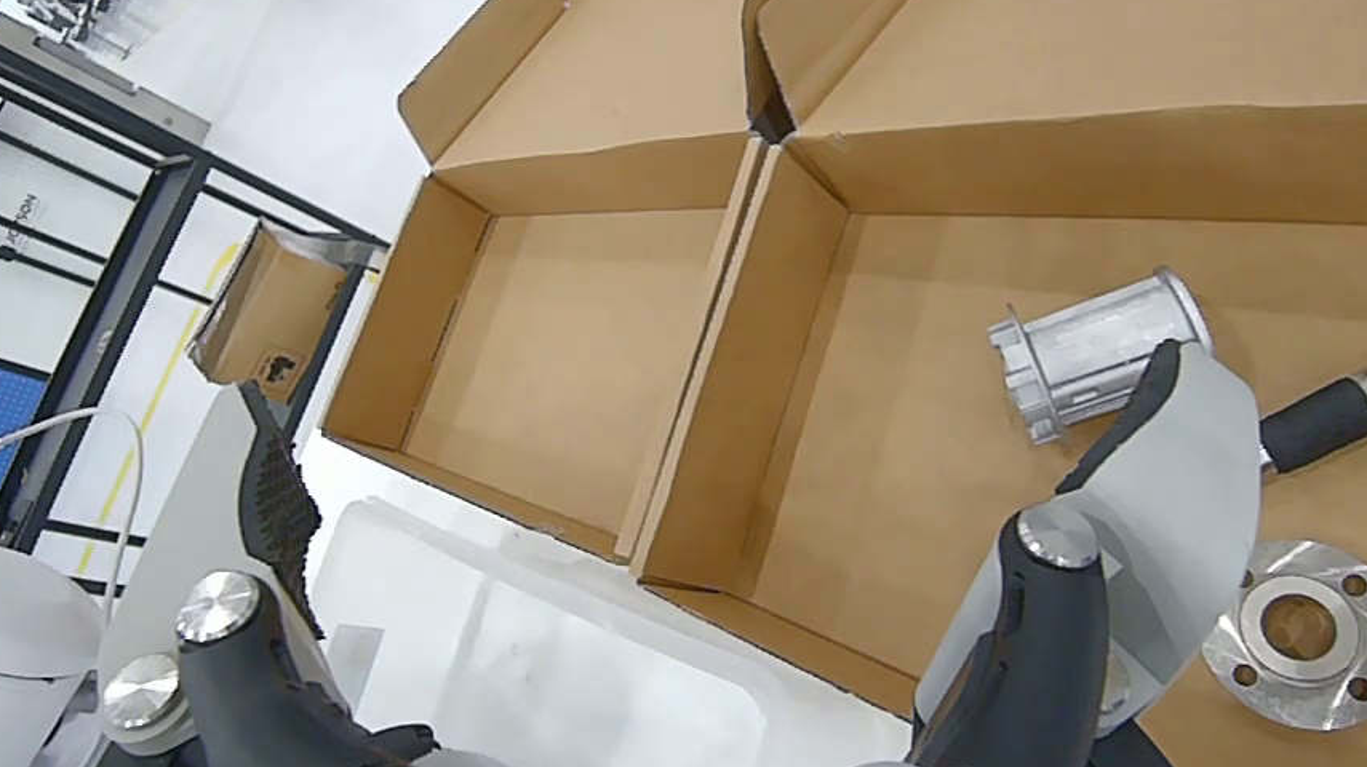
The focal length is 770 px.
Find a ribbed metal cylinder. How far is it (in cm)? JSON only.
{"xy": [1095, 347], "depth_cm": 25.8}
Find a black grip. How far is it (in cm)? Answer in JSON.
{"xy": [1323, 425], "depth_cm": 23.2}
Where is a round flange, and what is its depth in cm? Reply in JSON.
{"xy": [1308, 633], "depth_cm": 21.4}
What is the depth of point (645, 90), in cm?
47.3
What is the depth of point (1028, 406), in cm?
26.5
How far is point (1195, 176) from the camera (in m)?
0.27
